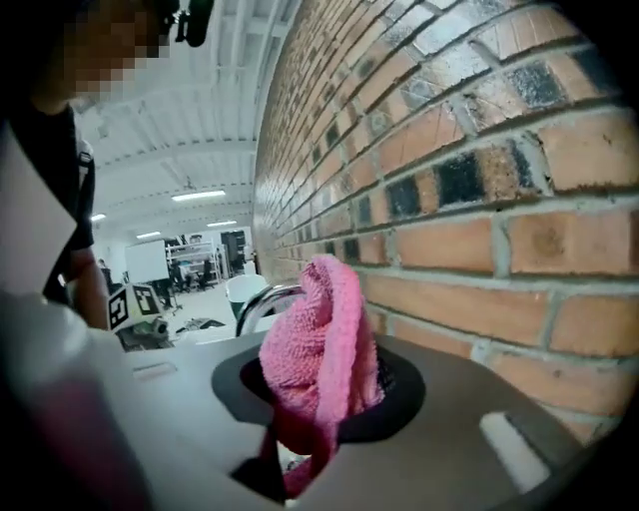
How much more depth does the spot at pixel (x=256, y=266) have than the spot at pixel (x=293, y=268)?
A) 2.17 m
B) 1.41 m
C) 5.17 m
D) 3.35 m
D
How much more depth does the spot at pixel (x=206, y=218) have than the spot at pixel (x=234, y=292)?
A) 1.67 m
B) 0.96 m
A
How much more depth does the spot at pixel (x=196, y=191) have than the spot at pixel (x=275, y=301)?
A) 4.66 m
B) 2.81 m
B
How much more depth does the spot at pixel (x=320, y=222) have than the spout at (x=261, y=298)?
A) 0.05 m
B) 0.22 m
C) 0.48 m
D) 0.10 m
B
